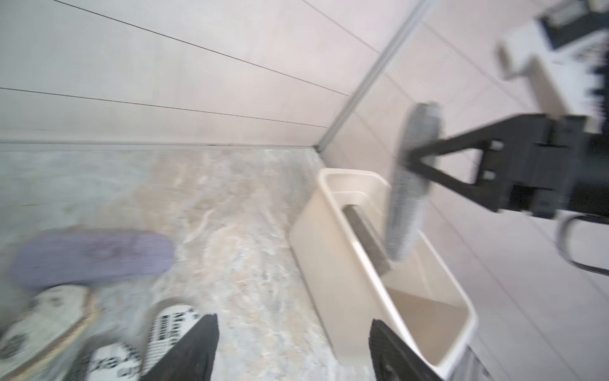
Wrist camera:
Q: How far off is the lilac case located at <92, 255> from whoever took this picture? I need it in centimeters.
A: Depth: 26.3 cm.
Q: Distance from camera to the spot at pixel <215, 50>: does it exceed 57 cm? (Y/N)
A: N
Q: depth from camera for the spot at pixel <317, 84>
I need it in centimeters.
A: About 58.8 cm.
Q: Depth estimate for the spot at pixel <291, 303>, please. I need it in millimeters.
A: The spot at pixel <291, 303> sits about 396 mm away.
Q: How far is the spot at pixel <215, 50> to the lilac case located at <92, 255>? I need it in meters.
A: Straight line: 0.362 m.
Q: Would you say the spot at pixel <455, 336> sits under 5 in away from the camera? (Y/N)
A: N
